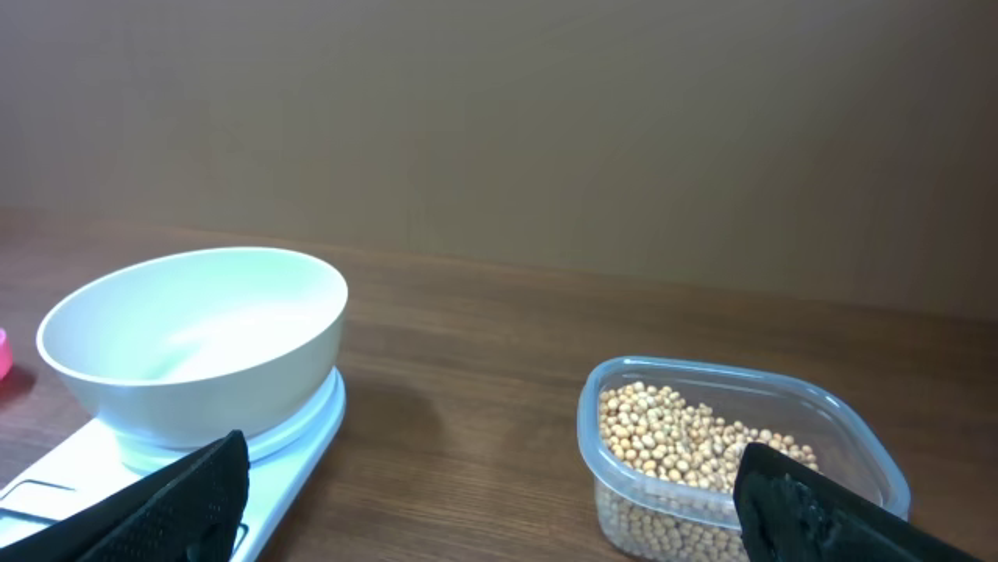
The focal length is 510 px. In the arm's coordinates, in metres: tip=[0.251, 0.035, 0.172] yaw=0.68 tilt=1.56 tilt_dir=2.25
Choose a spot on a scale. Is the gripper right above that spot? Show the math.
Scale: pixel (95, 462)
Spot straight below the gripper: below the picture
Offset right in the picture ≈ -0.225 m
Offset up in the picture ≈ 0.147 m
Picture right, in the arm's axes = (cos(yaw), sin(yaw)) = (cos(0.68), sin(0.68)) = (0.778, 0.629)
Picture up, in the arm's axes = (-sin(yaw), cos(yaw)) = (-0.629, 0.778)
Move = offset right · picture right + offset up · picture up = -0.225 · (0.778, 0.629) + 0.147 · (-0.629, 0.778) = (-0.268, -0.027) m
Target = tip + move = (0.251, 0.035) + (-0.268, -0.027) = (-0.017, 0.008) m
Length of the move = √((-0.268)² + (-0.027)²) = 0.269 m
Lined up (within 0.02 m)? 0.269 ≥ 0.02, so no
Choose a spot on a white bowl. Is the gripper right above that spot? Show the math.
White bowl: pixel (189, 345)
Spot straight below the gripper: below the picture
Offset right in the picture ≈ -0.215 m
Offset up in the picture ≈ 0.237 m
Picture right, in the arm's axes = (cos(yaw), sin(yaw)) = (cos(0.68), sin(0.68)) = (0.778, 0.629)
Picture up, in the arm's axes = (-sin(yaw), cos(yaw)) = (-0.629, 0.778)
Move = offset right · picture right + offset up · picture up = -0.215 · (0.778, 0.629) + 0.237 · (-0.629, 0.778) = (-0.316, 0.049) m
Target = tip + move = (0.251, 0.035) + (-0.316, 0.049) = (-0.065, 0.084) m
Length of the move = √((-0.316)² + 0.049²) = 0.320 m
Lined up (within 0.02 m)? 0.320 ≥ 0.02, so no
